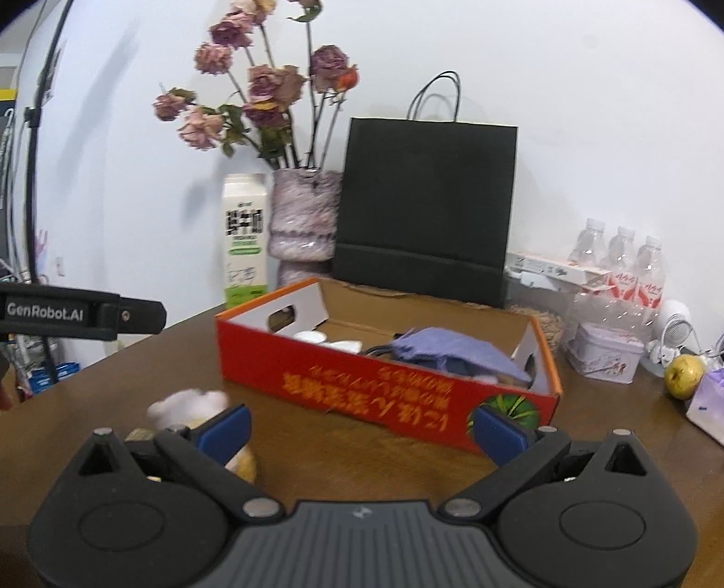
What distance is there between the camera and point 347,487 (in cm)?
21.6

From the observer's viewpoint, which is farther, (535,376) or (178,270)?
(178,270)

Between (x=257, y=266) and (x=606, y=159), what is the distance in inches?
24.54

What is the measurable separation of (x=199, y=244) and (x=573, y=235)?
2.592ft

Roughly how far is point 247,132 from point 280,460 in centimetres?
52.7

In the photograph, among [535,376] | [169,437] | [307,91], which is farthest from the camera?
[307,91]

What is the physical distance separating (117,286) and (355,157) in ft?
2.981

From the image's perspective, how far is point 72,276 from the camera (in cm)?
103.0

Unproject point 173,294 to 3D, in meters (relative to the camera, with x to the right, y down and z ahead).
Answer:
(-0.504, -0.008, 0.820)

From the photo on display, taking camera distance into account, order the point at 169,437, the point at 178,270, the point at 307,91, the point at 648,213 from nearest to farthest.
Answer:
the point at 169,437
the point at 648,213
the point at 307,91
the point at 178,270

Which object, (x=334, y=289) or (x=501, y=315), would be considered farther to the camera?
(x=334, y=289)

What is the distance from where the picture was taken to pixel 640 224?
44.4cm

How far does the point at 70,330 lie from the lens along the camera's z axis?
0.111 m

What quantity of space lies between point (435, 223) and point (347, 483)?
35.8cm

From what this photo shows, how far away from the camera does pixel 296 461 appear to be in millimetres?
239

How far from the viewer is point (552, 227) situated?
508 mm

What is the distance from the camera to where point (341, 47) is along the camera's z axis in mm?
547

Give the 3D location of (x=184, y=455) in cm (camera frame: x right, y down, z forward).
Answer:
(-4.3, 3.8, 6.7)

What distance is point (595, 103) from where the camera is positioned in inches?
16.72

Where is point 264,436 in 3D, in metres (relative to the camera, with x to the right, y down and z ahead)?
(-0.083, 0.119, 0.263)

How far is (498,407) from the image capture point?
0.782ft

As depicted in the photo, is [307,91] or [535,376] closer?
[535,376]

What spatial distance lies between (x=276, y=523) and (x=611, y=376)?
51.6 cm
